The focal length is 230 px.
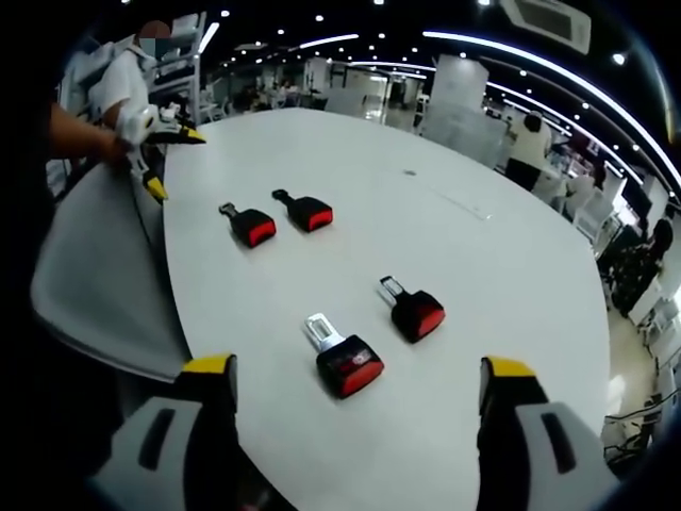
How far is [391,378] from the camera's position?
197mm

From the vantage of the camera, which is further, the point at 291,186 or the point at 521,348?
the point at 291,186

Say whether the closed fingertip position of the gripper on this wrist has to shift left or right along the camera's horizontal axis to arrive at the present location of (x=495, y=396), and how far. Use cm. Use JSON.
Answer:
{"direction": "right", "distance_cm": 4.3}

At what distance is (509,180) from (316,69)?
17.592 feet

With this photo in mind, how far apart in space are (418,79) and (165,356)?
551.6cm

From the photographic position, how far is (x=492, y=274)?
32.0 centimetres

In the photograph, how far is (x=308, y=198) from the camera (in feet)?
1.205

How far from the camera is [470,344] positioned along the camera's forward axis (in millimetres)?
229

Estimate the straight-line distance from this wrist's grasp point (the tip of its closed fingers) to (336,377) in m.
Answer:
0.057

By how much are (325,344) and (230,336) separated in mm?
103

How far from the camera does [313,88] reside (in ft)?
13.416

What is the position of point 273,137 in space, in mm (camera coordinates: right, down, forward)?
(-290, -485, 761)

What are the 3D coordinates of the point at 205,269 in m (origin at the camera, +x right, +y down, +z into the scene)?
(-0.196, 0.012, 0.268)

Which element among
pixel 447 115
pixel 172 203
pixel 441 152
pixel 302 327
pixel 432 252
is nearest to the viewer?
pixel 302 327

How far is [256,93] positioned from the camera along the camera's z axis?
12.442 ft

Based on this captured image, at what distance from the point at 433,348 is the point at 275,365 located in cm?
16.8

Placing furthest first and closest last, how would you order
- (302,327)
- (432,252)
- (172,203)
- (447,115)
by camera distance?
(447,115), (172,203), (432,252), (302,327)

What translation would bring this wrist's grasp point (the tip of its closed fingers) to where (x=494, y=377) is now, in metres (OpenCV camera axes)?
(0.048, -0.021, -0.066)

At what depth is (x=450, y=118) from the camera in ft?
3.713

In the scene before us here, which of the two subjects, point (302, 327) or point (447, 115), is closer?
point (302, 327)

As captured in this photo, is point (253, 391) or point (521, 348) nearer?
point (253, 391)

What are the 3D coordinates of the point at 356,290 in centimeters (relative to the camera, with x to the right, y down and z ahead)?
(1.1, 3.6, 27.3)

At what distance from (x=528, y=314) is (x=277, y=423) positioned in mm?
369

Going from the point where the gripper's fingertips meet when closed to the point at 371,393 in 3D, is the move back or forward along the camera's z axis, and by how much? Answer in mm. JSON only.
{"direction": "forward", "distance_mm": 60}

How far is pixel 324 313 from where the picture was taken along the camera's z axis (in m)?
0.246

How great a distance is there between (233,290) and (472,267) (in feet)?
1.159

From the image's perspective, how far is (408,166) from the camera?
0.628 m
